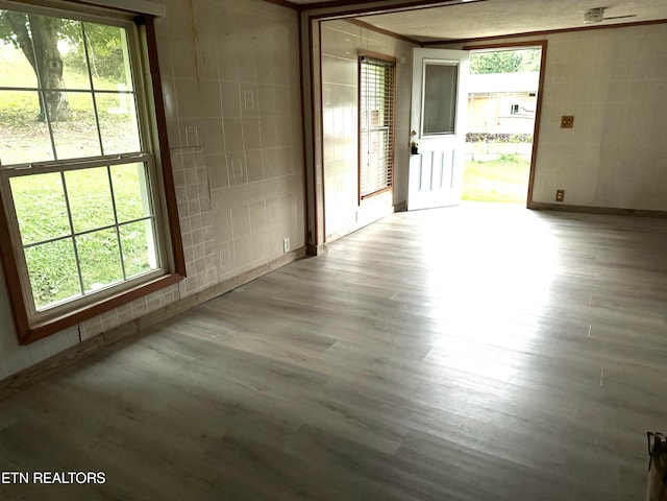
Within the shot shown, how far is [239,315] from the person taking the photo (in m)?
3.20

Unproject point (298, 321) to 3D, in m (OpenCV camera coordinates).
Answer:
(-0.24, 0.49, 3.08)

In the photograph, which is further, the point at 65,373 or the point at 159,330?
the point at 159,330

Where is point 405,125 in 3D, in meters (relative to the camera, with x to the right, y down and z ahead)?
(1.01, -1.73, 6.28)

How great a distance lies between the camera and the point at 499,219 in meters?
5.88

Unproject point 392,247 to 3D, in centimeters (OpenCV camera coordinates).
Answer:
(62, -3, 473)

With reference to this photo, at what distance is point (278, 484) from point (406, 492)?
1.57 feet

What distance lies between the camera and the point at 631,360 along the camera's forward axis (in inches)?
98.9

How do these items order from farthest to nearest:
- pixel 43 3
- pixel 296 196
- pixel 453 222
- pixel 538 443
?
pixel 453 222 → pixel 296 196 → pixel 43 3 → pixel 538 443

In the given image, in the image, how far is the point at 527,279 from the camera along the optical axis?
378 cm

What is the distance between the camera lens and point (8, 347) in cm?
228

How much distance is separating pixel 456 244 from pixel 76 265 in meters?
3.56

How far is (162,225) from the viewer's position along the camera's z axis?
3.07 m

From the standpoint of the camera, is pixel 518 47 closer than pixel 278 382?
No

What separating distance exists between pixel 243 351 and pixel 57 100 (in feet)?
5.59

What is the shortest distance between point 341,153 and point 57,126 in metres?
3.00

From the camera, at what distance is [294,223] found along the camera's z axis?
171 inches

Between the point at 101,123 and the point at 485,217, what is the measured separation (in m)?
4.77

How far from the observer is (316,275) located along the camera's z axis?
13.0 feet

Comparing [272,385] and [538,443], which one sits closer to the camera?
[538,443]

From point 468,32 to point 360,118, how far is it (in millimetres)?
1957

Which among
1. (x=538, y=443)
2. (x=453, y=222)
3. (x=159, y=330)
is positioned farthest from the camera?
(x=453, y=222)

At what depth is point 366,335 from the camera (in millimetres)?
2867
